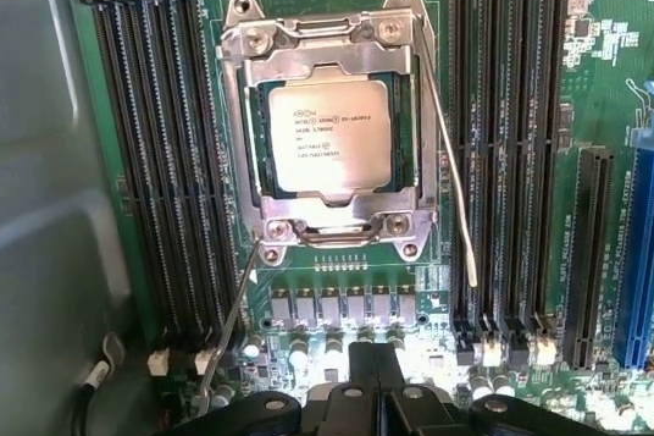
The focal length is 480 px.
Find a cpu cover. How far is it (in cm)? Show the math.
Pixel: (328, 42)
Opposite edges: (324, 16), (333, 247)
Size in pixels = √((333 - 324)² + (247 - 16)²) = 231 px
Real size ≈ 8.3 cm
Depth = focal length · real size / size in pixels = 480 · 8.3 / 231 = 17.2 cm
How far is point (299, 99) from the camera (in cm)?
16.8
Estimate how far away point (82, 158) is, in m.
0.178
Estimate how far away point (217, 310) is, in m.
0.203
